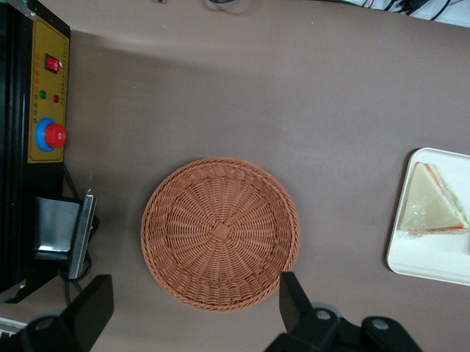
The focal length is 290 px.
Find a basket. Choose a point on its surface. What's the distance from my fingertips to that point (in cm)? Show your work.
Where the fingertips would meet: pixel (216, 270), depth ≈ 16.3 cm
Basket: pixel (221, 237), depth ≈ 56.5 cm
Forward = object depth - fingertip depth = 56.5 - 16.3 = 40.2 cm
Right of the fingertips ≈ -1.9 cm
Down from the fingertips ≈ 6.3 cm
Total distance = sqrt(forward^2 + right^2 + down^2) = sqrt(40.2^2 + (-1.9)^2 + 6.3^2) = 40.7 cm
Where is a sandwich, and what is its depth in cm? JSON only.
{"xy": [433, 210], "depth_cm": 57.8}
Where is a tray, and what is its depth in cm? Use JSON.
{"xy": [435, 257], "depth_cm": 58.7}
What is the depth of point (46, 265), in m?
0.526
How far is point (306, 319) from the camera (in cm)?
10.2
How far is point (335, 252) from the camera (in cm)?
58.5
